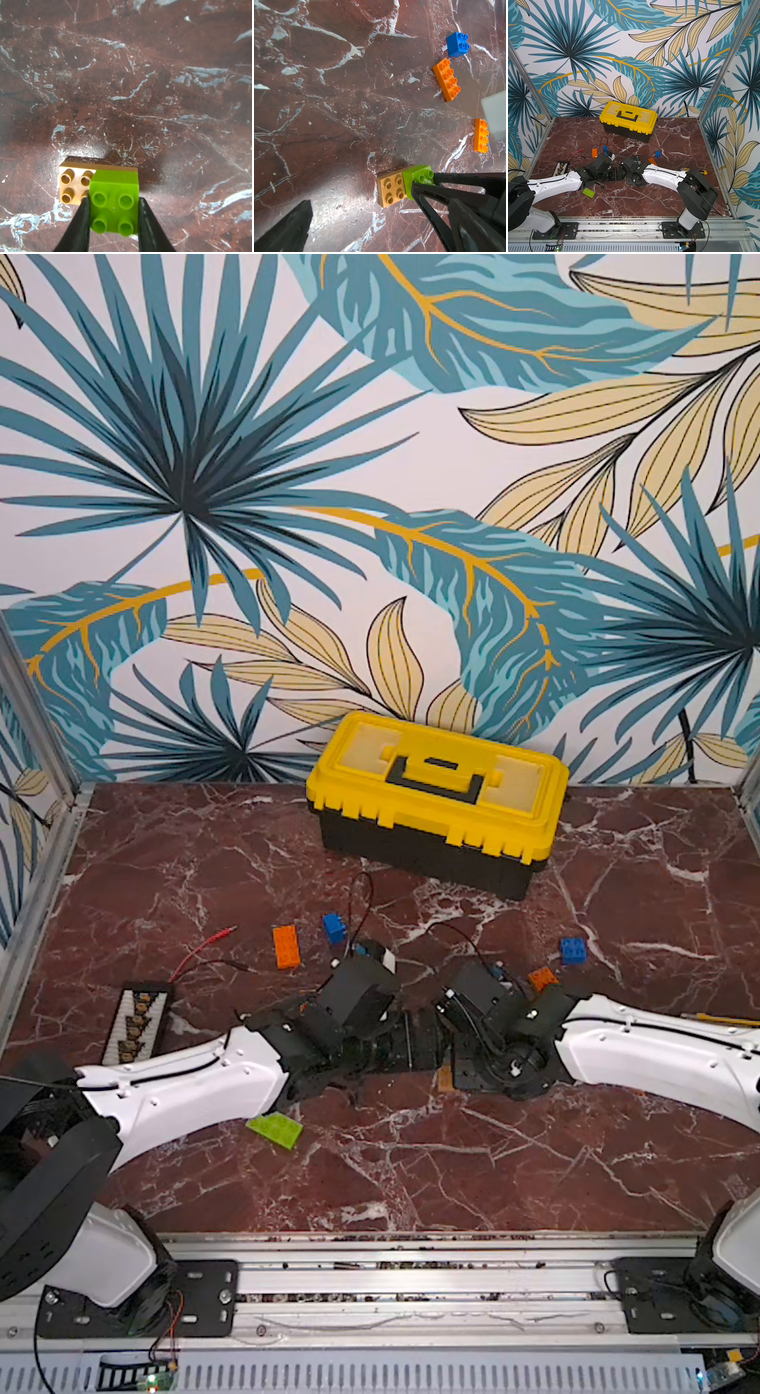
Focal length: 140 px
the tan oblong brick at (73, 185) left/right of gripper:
left
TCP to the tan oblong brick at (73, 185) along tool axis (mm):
20
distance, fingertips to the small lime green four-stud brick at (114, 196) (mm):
11
